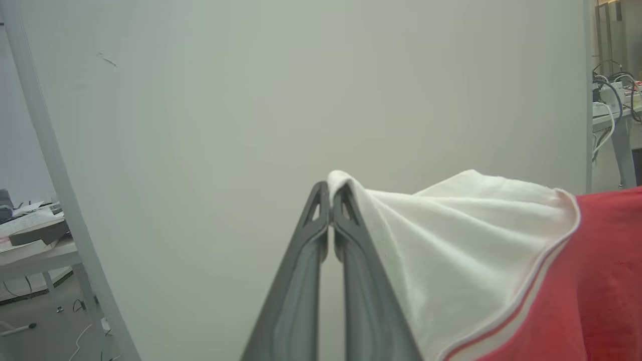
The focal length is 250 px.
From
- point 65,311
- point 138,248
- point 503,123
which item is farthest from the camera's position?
point 65,311

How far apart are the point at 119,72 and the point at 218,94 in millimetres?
149

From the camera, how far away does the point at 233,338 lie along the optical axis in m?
0.484

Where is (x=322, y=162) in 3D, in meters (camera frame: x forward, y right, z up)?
(0.463, 0.002, 0.017)

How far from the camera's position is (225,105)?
0.406m

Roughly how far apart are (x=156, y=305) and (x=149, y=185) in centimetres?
22.5

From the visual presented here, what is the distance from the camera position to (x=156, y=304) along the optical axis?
1.417 ft

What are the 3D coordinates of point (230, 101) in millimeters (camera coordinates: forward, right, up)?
(406, -150, 117)

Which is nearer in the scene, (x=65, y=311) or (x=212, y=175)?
(x=212, y=175)

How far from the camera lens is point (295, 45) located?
16.23 inches

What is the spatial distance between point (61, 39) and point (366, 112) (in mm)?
497

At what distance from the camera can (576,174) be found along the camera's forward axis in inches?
22.25

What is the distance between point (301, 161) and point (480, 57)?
1.405 feet

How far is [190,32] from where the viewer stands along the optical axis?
376mm

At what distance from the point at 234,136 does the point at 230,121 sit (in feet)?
0.088

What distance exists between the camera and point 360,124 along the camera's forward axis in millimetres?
463

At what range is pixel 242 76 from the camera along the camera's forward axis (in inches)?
15.87

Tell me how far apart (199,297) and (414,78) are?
58.4cm

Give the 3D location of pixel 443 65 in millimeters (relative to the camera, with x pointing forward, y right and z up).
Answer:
(481, 241, 210)

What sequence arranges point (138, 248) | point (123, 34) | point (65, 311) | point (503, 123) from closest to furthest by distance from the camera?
point (123, 34) < point (138, 248) < point (503, 123) < point (65, 311)

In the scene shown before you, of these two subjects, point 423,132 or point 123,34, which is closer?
point 123,34

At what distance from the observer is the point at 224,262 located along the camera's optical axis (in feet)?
1.483

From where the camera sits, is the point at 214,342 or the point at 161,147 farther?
the point at 214,342
